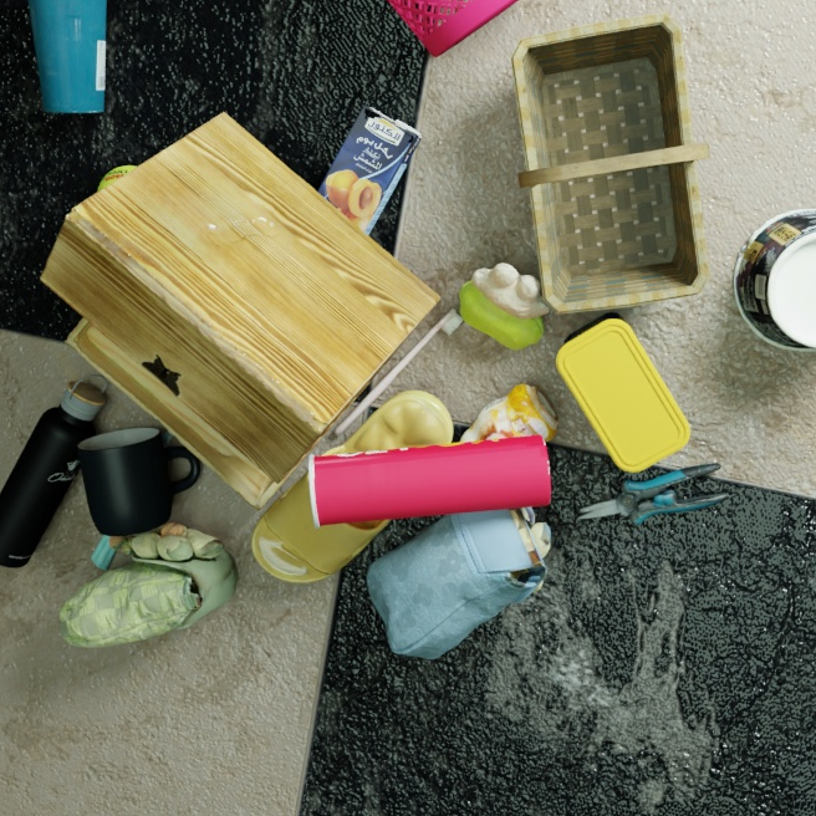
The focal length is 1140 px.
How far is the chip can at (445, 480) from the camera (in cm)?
107.4
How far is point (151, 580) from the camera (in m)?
1.141
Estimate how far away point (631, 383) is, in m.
1.045
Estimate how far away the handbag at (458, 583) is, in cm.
114.1
